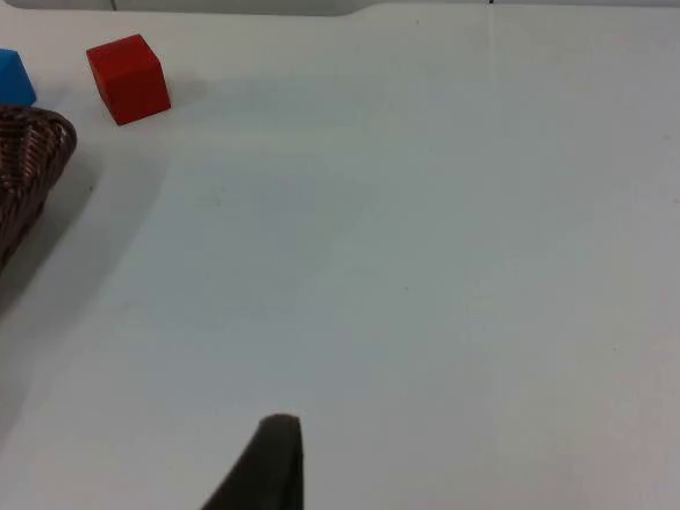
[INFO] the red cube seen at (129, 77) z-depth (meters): 0.586
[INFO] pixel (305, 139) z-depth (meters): 0.596
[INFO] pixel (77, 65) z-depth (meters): 0.673
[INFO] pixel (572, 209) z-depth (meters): 0.535
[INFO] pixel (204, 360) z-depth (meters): 0.453
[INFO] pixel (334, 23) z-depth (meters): 0.714
